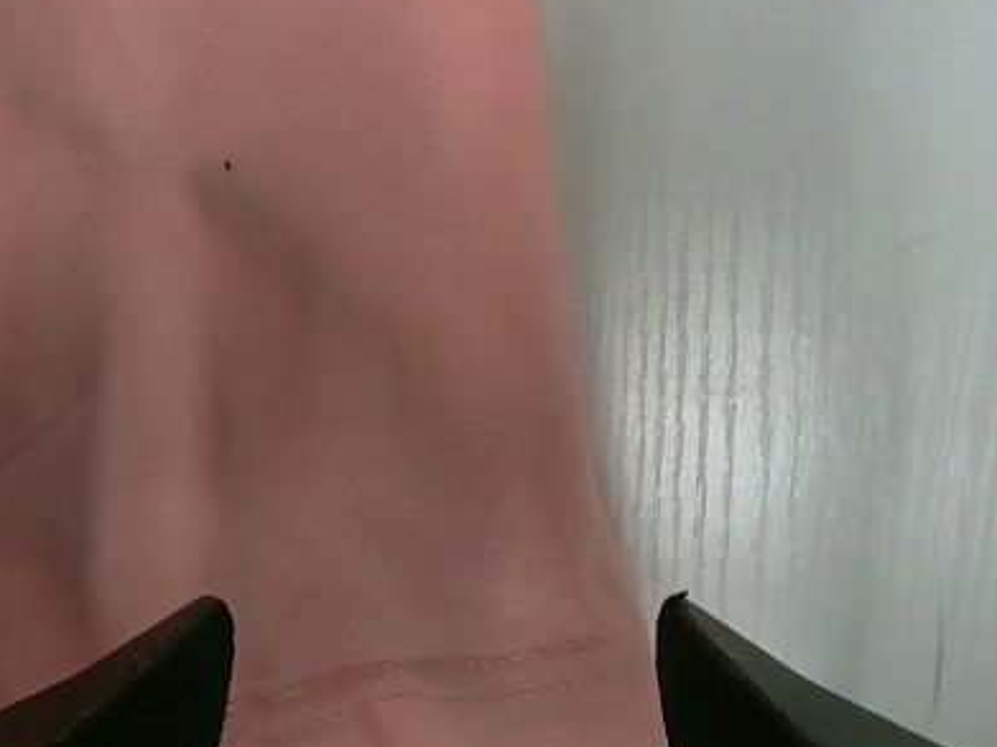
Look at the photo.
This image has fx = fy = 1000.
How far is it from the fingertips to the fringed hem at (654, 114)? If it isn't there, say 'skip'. skip
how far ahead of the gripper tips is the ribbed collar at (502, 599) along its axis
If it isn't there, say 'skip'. skip
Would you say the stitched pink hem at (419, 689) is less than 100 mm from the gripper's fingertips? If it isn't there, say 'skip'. Yes
